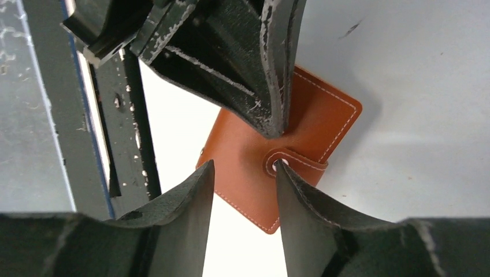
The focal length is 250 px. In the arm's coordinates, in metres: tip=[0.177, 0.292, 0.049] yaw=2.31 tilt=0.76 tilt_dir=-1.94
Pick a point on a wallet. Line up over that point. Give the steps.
Wallet: at (325, 109)
Spot straight below the gripper: (252, 160)
Gap right in the image ≈ 0.044 m
Gap up in the image ≈ 0.035 m
Image right, in the arm's axes = (cos(yaw), sin(yaw)) = (cos(2.31), sin(2.31)) = (-0.674, 0.739)
Image up, in the arm's axes = (-sin(yaw), cos(yaw)) = (-0.739, -0.674)
Move = gap right · image right + gap up · image up = 0.044 · (-0.674, 0.739) + 0.035 · (-0.739, -0.674) = (-0.056, 0.009) m
New position = tip + move = (0.177, 0.292) + (-0.056, 0.009) = (0.121, 0.301) m
Length of the move = √((-0.056)² + 0.009²) = 0.057 m
Lined up before the move (within 0.02 m)? 0.057 ≥ 0.02, so no
